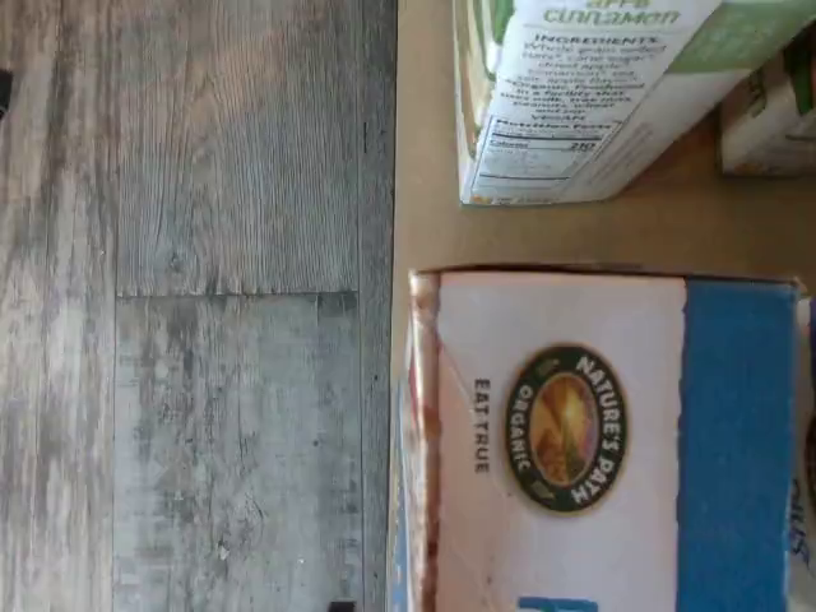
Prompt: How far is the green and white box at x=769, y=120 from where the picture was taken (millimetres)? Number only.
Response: 279

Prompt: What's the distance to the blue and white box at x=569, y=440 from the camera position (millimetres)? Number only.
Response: 134

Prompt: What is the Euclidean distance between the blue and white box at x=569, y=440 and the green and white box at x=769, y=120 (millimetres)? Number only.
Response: 199

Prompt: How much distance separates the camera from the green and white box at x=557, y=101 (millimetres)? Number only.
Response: 196

